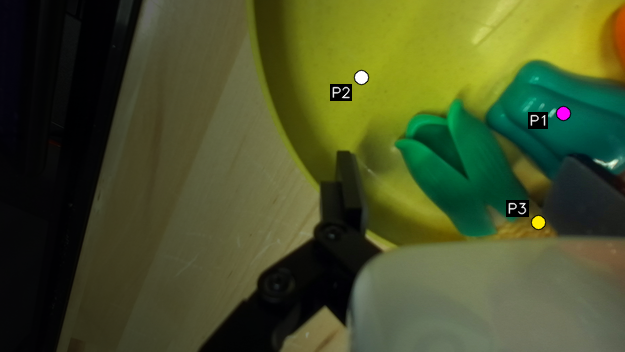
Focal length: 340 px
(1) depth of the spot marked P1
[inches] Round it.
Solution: about 5 inches
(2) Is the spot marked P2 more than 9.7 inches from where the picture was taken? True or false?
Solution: false
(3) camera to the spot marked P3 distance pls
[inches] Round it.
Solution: about 6 inches
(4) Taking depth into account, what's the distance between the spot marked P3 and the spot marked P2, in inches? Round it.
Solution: about 4 inches
